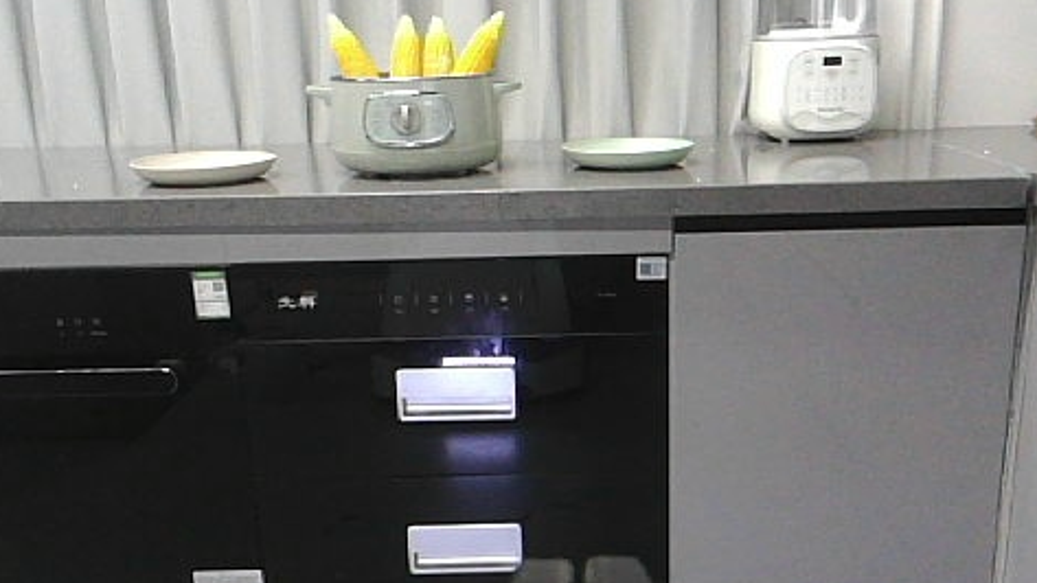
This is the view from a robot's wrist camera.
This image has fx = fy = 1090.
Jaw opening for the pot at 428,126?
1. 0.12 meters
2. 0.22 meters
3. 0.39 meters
1.

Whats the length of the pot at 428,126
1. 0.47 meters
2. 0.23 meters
2.

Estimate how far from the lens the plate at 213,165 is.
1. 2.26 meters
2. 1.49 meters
2.

